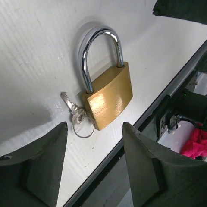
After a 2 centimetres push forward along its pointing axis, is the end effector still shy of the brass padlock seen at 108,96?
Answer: yes
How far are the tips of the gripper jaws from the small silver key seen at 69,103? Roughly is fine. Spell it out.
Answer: three centimetres
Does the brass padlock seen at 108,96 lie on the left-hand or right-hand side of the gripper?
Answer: right
